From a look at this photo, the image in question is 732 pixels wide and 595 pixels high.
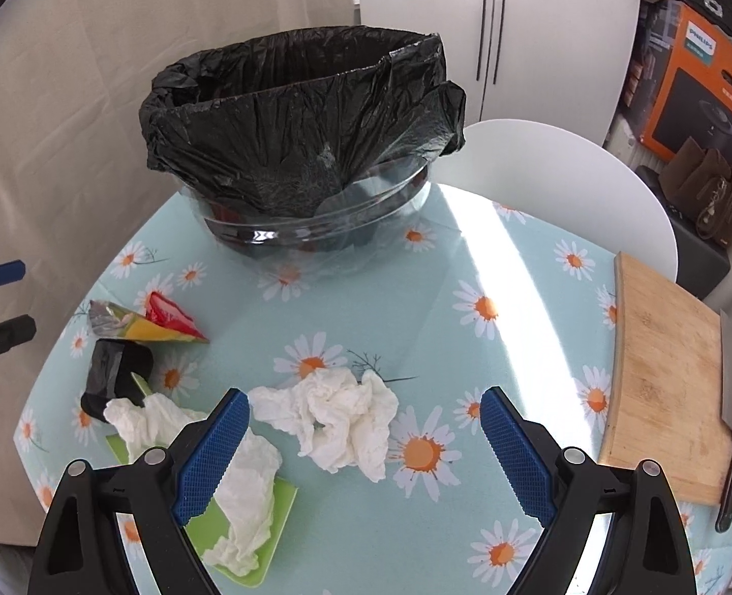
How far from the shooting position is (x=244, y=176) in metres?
0.16

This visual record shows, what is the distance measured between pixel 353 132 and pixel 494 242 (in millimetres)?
207

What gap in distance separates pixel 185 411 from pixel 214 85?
0.993 ft

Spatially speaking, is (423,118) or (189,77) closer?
(423,118)

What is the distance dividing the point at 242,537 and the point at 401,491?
0.11m

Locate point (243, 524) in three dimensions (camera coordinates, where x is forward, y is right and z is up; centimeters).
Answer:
(13.8, -7.2, -13.3)

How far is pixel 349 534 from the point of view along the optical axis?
0.550ft

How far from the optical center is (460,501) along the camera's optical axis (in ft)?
0.58

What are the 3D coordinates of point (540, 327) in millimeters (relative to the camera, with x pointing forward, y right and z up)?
(246, 155, -25)

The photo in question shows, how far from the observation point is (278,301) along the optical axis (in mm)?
274

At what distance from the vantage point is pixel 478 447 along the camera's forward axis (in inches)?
7.75

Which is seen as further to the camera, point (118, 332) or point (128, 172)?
point (128, 172)

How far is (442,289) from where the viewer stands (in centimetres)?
27.2

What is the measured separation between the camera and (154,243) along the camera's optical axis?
335 mm

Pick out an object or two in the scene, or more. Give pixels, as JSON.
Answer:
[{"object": "whole wooden board", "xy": [667, 370]}]

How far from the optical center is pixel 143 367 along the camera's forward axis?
213mm

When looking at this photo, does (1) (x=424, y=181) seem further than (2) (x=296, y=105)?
Yes

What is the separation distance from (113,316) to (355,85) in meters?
0.27
